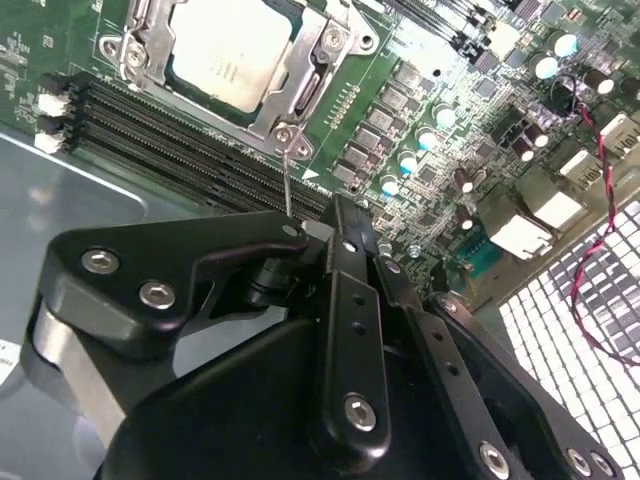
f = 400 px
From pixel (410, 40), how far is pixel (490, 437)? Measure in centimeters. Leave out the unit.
14.7

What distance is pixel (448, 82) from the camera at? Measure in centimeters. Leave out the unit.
16.9

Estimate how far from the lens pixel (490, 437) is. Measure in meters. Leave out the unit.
0.072

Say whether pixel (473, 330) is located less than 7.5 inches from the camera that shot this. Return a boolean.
true

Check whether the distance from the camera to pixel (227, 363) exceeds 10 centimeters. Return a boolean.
false

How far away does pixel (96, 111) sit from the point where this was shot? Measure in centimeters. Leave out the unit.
18.4

